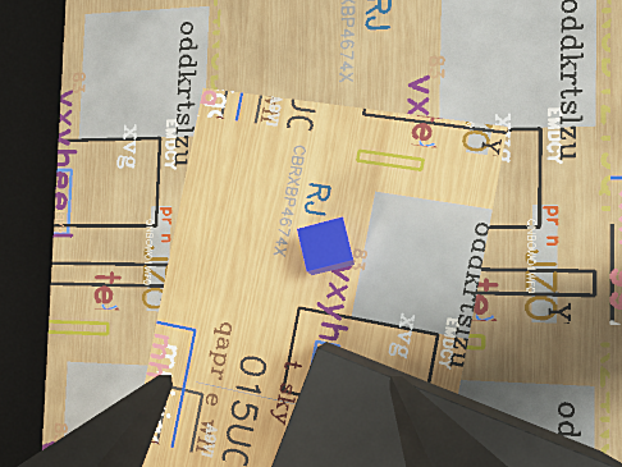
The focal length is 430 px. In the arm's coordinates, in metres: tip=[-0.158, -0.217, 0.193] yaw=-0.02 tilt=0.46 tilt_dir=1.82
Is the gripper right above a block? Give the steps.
Block: pixel (325, 246)
Where the gripper would land: (314, 355)
Error right in the image ≈ 0.003 m
Error up in the image ≈ 0.069 m
Image right, in the arm's axes = (cos(yaw), sin(yaw)) = (cos(-0.02), sin(-0.02)) = (1.000, -0.020)
Image up, in the arm's axes = (-sin(yaw), cos(yaw)) = (0.020, 1.000)
Move = error right * image right + error up * image up = 0.003 * (1.000, -0.020) + 0.069 * (0.020, 1.000) = (0.004, 0.069) m
Target = tip + move = (-0.158, -0.217) + (0.004, 0.069) = (-0.154, -0.148) m
Length of the move = sqrt(0.004^2 + 0.069^2) = 0.069 m
Lined up (within 0.02 m)? 0.069 >= 0.02, so no
